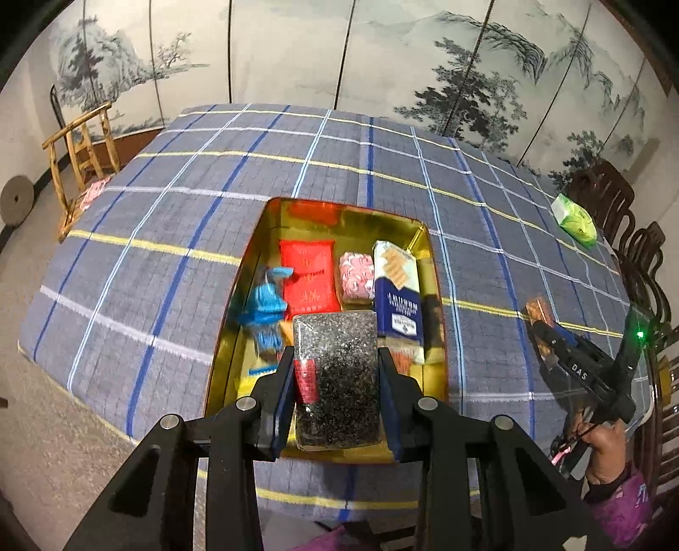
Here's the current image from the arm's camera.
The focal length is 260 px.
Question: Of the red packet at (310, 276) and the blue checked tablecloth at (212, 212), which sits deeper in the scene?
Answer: It would be the blue checked tablecloth.

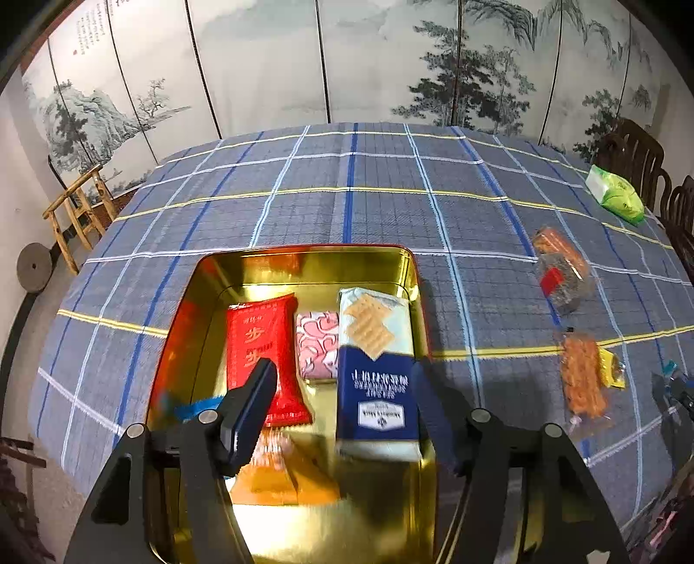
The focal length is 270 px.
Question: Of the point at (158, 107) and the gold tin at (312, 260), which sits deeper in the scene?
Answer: It would be the point at (158, 107).

